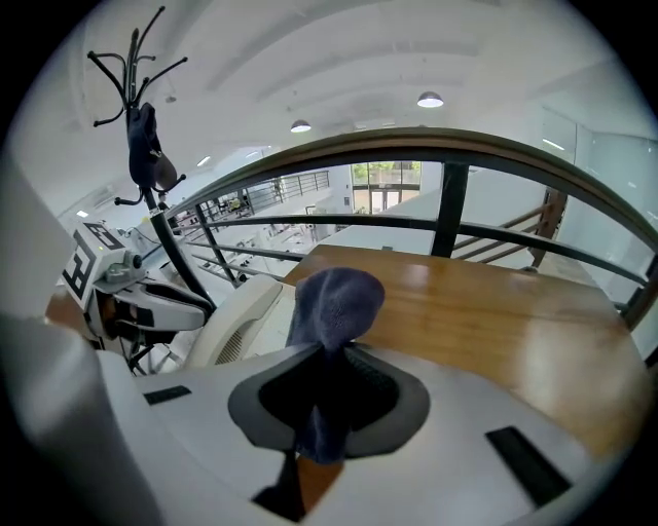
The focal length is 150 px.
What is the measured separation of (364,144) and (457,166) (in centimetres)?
22.2

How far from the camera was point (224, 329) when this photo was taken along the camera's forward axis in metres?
0.139

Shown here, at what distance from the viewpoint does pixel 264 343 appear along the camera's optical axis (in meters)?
0.158

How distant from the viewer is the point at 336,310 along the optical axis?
10.7cm

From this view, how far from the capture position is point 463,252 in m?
1.646

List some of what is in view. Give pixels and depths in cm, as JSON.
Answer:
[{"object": "cloth", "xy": [334, 293], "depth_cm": 11.3}]

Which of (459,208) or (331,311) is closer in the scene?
(331,311)

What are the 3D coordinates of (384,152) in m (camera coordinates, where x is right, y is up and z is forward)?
(0.120, 0.264, 0.306)

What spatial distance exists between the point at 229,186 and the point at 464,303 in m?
0.878

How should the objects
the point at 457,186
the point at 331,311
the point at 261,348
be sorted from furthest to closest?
the point at 457,186 > the point at 261,348 > the point at 331,311

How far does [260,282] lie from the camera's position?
188 mm

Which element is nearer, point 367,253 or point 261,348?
point 261,348

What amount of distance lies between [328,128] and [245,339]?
22.228ft

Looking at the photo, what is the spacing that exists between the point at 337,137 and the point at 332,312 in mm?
416

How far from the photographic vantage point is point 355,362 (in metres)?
0.086

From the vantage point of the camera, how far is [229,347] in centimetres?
14.7

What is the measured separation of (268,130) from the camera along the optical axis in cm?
408.4

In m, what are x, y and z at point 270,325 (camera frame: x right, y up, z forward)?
(-0.073, -0.071, 0.171)
